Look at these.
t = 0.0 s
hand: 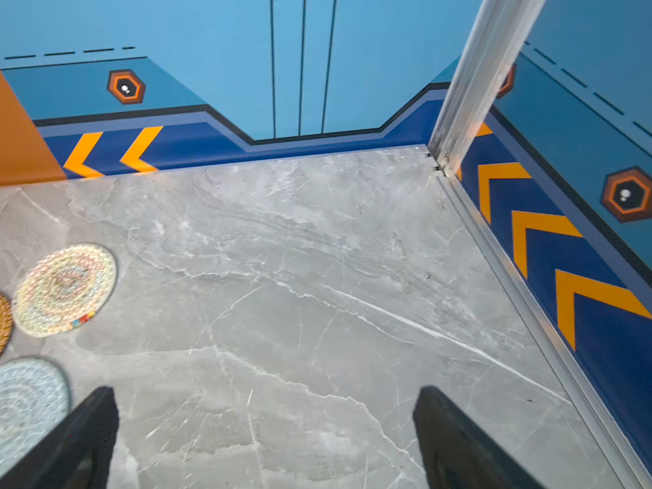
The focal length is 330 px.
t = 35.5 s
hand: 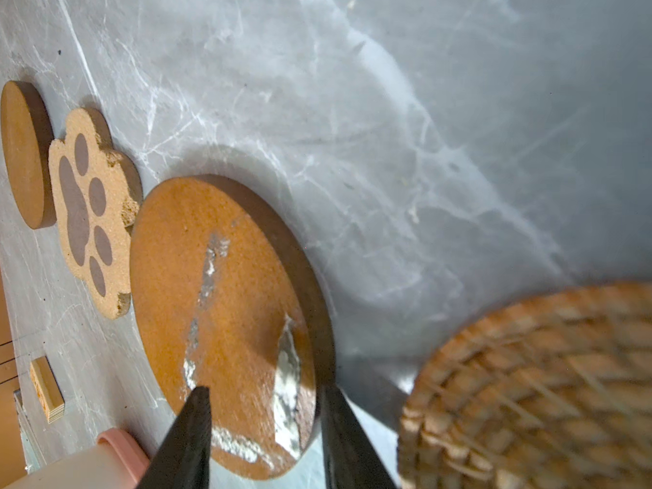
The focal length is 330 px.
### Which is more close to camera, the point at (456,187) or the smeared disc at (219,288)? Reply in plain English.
I'd say the point at (456,187).

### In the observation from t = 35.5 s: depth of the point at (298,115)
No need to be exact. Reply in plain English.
The point at (298,115) sits about 9 cm away.

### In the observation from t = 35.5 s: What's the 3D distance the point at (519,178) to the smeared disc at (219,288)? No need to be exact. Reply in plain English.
roughly 9 cm

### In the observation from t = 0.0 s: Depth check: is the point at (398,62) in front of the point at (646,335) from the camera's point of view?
No.

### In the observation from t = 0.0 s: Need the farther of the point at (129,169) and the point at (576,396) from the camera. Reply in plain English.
The point at (129,169) is further away.

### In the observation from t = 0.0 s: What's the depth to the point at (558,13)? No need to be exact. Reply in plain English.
Its depth is about 36 cm.

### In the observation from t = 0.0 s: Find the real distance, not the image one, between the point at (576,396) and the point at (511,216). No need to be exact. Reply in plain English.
Somewhere around 20 cm.

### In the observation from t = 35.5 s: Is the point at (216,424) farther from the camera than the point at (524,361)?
Yes.

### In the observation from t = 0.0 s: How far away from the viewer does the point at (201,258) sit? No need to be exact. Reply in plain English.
About 36 cm from the camera.

